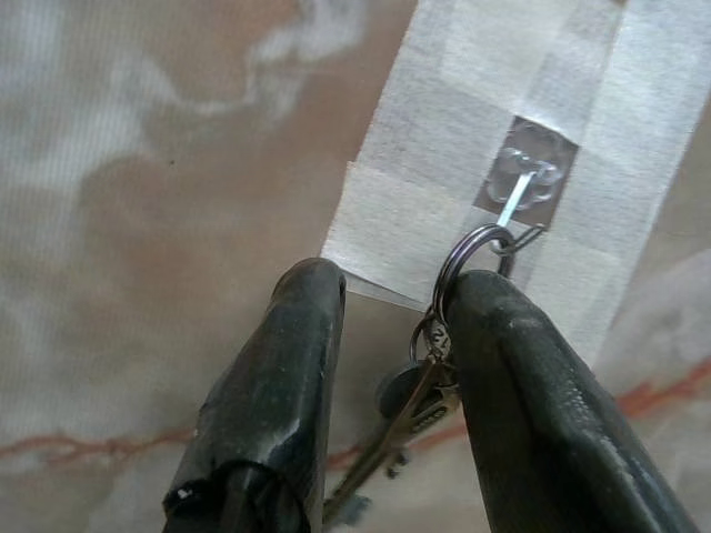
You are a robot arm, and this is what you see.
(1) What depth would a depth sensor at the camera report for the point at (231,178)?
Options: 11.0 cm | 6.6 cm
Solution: 11.0 cm
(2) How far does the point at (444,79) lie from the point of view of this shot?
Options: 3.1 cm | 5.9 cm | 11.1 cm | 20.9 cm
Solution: 11.1 cm
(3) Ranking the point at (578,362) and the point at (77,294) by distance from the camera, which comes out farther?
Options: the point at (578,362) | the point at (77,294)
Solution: the point at (77,294)
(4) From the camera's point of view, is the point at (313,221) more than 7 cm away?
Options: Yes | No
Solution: Yes
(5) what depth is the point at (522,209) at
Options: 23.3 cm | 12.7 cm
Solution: 12.7 cm
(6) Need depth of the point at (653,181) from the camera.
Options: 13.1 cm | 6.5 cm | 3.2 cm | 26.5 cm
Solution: 13.1 cm
